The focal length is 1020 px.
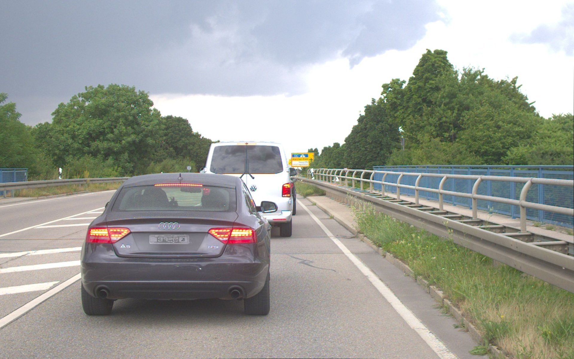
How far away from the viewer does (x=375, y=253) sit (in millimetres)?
17226

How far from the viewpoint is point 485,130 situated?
48921 millimetres

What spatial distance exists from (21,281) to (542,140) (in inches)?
1520

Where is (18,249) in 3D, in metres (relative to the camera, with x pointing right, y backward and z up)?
(-4.62, -17.77, -1.26)

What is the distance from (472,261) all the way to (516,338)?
13.7 ft

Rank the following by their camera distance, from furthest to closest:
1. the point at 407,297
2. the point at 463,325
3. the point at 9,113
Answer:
the point at 9,113, the point at 407,297, the point at 463,325

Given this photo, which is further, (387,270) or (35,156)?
(35,156)

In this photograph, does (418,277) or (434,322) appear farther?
(418,277)

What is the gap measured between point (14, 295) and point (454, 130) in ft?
143

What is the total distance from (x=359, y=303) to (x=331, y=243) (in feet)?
27.0

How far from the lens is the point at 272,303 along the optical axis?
31.9 feet

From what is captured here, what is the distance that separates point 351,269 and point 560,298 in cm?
574

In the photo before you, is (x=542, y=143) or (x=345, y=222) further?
(x=542, y=143)

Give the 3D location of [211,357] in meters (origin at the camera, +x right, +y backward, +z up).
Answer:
(-0.57, -7.98, -1.40)

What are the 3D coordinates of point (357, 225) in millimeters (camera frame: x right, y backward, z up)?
(1684, -23867, -1141)

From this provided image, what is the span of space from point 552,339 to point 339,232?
1534cm

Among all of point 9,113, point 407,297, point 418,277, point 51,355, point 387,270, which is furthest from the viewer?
point 9,113

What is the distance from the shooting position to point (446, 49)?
5559 cm

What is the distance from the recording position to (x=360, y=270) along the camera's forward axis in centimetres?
1451

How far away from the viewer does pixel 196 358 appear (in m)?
8.03

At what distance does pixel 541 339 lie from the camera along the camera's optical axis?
7545 millimetres

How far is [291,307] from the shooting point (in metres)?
10.8

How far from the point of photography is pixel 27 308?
10.5m
